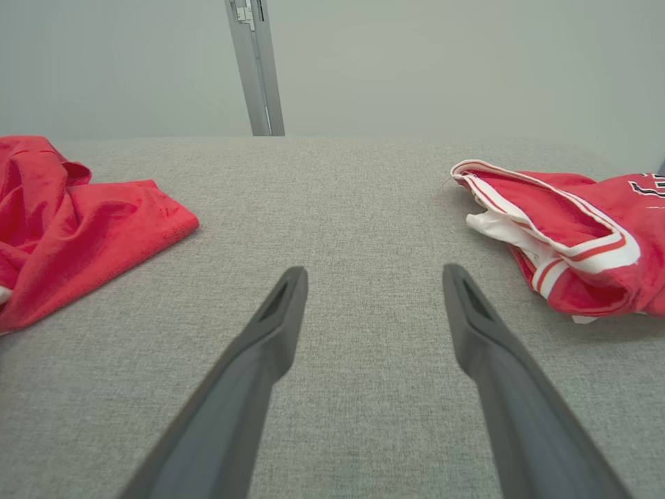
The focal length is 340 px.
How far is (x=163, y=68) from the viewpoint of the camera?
71.3 cm

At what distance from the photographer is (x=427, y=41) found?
2.148 ft

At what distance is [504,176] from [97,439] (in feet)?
1.033

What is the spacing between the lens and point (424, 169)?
0.349 meters

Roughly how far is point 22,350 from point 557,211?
13.72 inches

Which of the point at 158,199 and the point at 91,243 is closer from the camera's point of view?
the point at 91,243

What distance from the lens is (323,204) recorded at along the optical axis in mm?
298

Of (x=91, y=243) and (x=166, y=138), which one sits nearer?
(x=91, y=243)

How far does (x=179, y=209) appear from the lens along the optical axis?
0.269 metres

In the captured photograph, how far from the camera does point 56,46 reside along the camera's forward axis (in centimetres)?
69.8

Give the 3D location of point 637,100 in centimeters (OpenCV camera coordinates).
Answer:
(67.9, -33.3, 68.4)

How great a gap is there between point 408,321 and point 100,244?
21.1 centimetres

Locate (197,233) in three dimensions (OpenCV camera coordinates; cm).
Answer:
(-10.4, -1.2, 27.0)

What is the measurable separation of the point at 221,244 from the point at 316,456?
0.161 metres

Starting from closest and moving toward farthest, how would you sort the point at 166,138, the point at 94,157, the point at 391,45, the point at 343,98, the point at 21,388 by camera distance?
1. the point at 21,388
2. the point at 94,157
3. the point at 166,138
4. the point at 391,45
5. the point at 343,98

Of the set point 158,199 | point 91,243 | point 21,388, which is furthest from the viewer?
point 158,199

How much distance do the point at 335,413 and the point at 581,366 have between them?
13.6 cm

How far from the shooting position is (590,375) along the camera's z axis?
17.0 centimetres

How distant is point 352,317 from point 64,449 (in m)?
0.155

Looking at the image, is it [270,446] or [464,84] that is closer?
[270,446]

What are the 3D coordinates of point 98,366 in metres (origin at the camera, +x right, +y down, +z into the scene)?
(-0.128, 0.064, 0.193)

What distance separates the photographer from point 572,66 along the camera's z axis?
0.656 meters

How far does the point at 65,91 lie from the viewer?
0.755 meters
